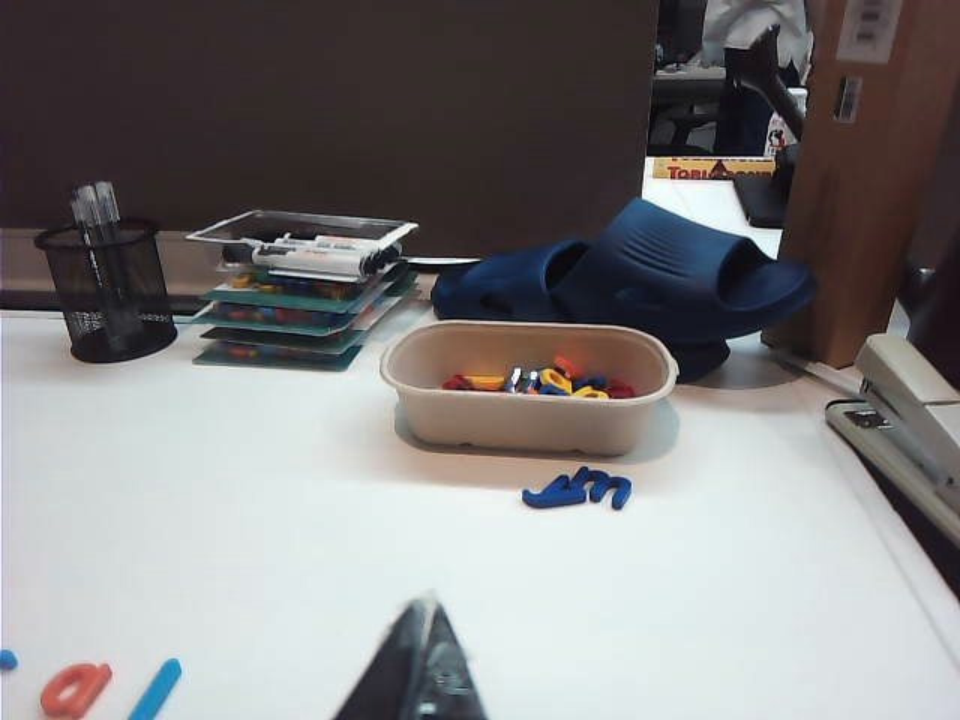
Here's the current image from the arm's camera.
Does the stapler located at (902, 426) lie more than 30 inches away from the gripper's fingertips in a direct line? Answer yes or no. no
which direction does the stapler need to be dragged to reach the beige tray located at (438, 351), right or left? left
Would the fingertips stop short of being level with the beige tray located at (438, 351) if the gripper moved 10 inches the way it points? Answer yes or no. yes
